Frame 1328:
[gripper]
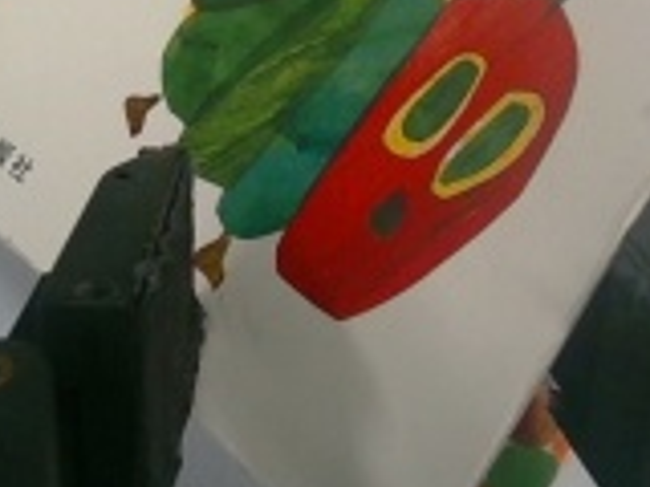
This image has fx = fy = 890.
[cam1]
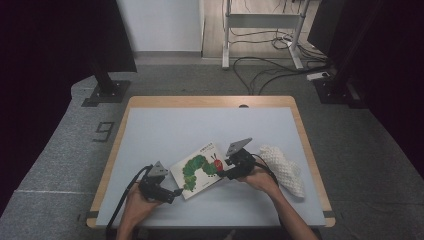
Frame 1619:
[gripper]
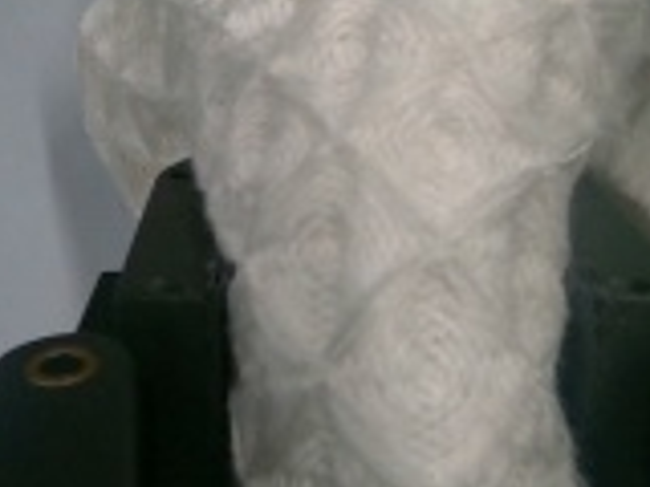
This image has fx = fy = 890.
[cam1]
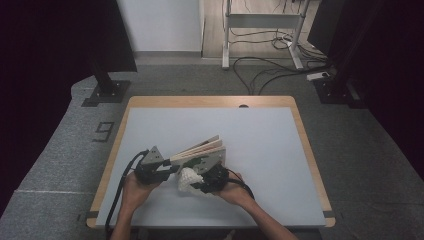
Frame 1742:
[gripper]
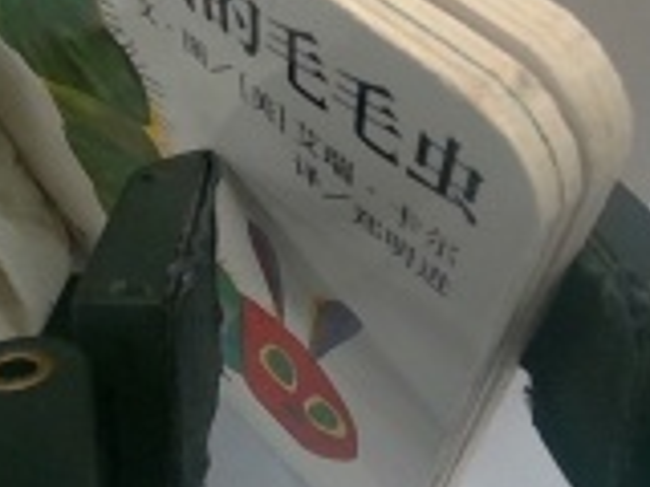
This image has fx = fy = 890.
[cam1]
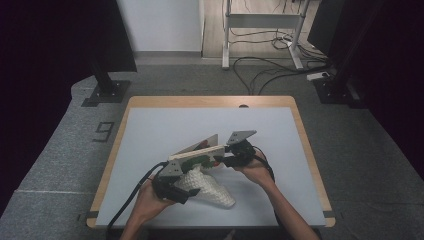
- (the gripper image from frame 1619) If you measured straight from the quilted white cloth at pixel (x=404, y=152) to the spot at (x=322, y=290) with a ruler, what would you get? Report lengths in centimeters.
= 1.3
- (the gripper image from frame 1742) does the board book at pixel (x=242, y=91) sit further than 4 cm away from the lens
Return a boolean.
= true
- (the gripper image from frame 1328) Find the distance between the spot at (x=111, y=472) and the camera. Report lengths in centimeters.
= 7.4
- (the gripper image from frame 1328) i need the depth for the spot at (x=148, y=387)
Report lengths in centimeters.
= 7.4
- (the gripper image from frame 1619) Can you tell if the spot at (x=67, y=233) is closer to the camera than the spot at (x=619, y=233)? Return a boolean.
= false
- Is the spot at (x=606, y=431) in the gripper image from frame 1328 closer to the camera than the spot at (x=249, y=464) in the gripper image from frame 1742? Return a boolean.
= true
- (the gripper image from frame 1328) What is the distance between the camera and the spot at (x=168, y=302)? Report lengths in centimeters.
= 8.1
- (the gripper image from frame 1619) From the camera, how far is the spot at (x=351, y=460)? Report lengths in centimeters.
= 7.1
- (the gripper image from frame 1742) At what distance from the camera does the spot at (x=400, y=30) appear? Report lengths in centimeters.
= 5.9
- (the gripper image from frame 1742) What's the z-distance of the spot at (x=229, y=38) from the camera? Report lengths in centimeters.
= 7.4
